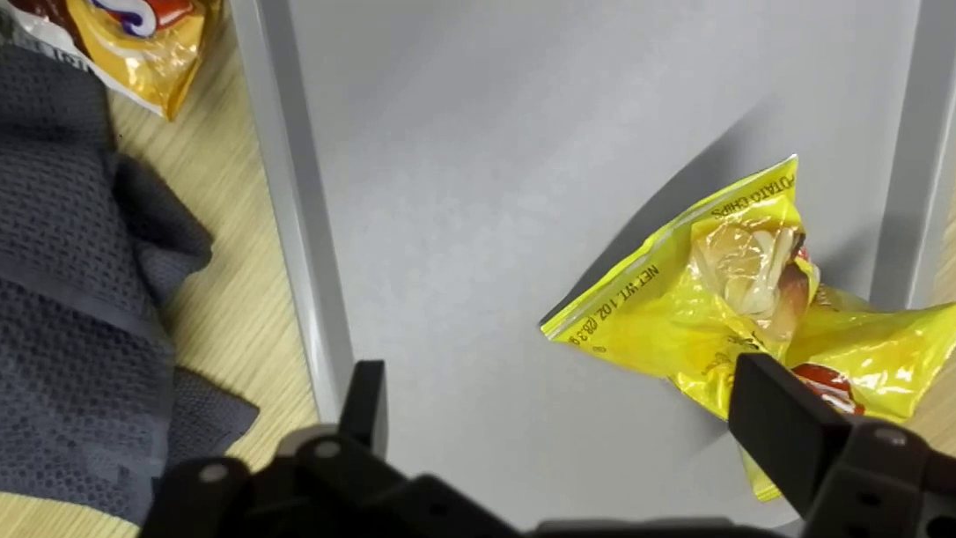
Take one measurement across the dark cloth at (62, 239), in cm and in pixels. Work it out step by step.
True size ≈ 19.3 cm
Opposite edges: (62, 65), (62, 499)
Size in the image = 499 - 65 = 434 px
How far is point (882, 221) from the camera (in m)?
0.32
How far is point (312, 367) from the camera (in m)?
0.31
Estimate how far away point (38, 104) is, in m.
0.26
